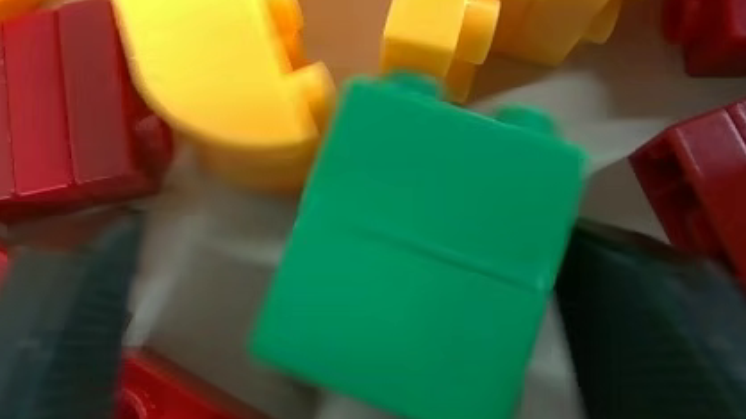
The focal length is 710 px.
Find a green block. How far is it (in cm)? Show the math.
Pixel: (422, 252)
Endpoints: (372, 404), (477, 112)
Apparent span = sqrt((477 - 372)**2 + (404 - 112)**2) = 310 px
Physical span ~ 3.7 cm
Distance = focal length * physical span / apparent span = 710 * 3.7 / 310 = 8.5 cm
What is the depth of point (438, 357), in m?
0.08
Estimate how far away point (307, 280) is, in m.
0.09
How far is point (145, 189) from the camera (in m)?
0.11
